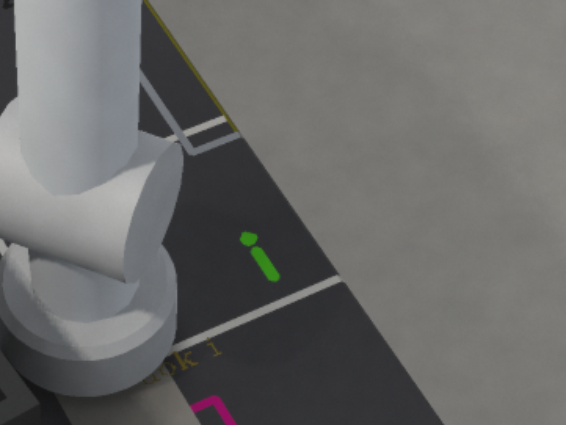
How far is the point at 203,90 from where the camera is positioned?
0.860 metres

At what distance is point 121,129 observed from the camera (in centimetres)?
65.6

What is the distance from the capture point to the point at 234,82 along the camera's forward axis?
1.954 m

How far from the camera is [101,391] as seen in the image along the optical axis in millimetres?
747

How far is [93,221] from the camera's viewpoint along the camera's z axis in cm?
67.1

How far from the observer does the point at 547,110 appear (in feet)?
6.407

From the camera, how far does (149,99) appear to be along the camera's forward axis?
0.855m

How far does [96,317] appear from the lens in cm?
73.3

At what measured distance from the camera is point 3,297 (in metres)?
0.740
